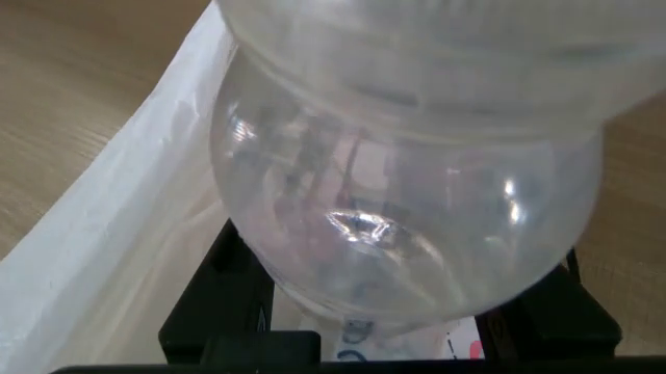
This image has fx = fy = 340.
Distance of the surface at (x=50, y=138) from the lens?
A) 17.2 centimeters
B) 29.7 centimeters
B)
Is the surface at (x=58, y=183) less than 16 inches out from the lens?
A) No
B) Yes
B)
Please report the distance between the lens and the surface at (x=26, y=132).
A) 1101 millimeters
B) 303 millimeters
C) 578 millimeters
B)
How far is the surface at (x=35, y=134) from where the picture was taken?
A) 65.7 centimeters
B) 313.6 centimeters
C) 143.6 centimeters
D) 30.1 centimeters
D)
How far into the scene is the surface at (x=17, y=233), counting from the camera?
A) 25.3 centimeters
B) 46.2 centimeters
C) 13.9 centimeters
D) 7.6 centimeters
A)
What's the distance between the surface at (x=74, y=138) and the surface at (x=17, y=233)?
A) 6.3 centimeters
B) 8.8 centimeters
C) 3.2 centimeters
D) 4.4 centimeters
B)
